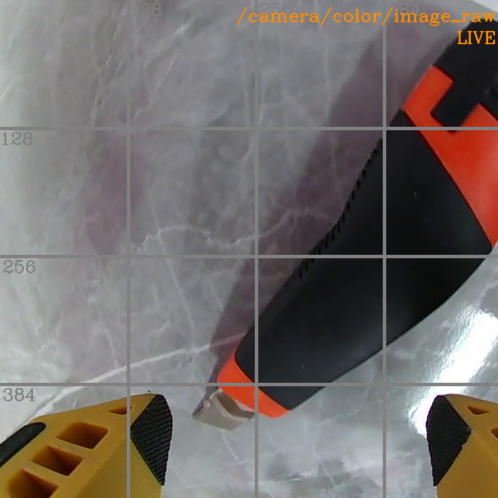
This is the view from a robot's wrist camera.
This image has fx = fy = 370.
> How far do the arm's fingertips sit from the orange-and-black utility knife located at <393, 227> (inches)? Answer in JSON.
{"answer_in": 2.1}
